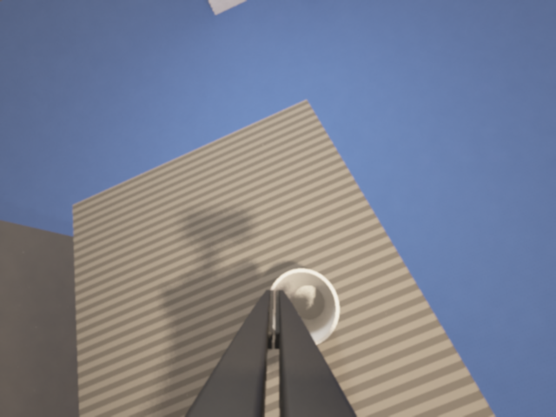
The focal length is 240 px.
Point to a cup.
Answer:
(310,301)

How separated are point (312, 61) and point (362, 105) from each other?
521mm

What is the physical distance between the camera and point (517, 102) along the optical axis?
1268mm

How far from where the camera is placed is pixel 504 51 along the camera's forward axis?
1.385 metres

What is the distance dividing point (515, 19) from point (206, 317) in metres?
2.324

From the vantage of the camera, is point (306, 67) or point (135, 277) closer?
point (135, 277)

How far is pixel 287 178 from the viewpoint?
42.2 cm

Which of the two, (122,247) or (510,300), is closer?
(122,247)

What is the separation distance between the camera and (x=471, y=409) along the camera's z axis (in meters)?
0.277

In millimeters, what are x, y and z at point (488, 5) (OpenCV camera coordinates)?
(1359, -1308, 1519)

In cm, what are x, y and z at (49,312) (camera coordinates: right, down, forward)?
(-47.2, 21.5, 48.8)

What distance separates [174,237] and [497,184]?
145.7 centimetres

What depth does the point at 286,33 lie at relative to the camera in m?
1.776

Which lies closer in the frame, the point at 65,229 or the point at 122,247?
the point at 122,247

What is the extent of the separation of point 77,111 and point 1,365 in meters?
2.188

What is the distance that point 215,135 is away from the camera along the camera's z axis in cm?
156.8

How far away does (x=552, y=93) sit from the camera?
4.095 ft

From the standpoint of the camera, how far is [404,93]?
141.4cm
